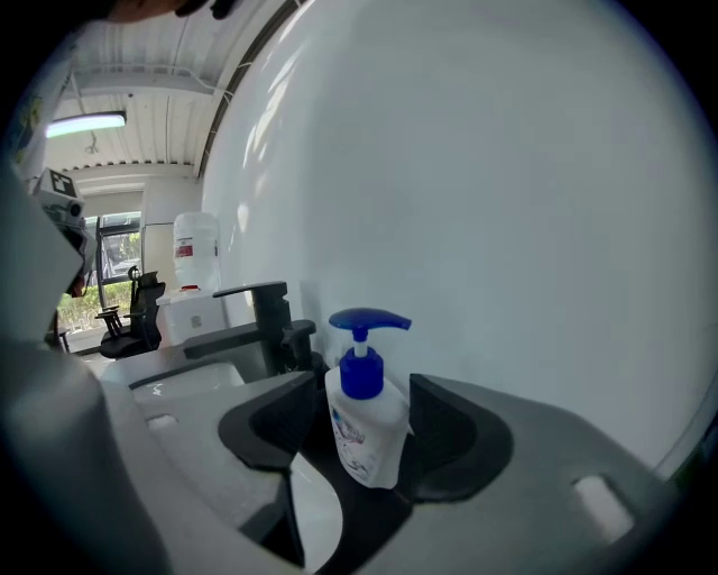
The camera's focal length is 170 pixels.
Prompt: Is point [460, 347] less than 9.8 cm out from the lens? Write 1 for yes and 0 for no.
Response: 0

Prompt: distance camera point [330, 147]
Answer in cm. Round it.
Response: Roughly 19 cm.

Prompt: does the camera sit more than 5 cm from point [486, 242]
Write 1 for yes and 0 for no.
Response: 1

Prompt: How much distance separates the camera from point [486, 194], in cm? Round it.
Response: The depth is 10 cm.

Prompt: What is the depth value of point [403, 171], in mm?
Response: Approximately 138 mm.

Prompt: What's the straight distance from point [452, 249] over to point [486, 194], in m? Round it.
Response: Straight line: 0.05 m.

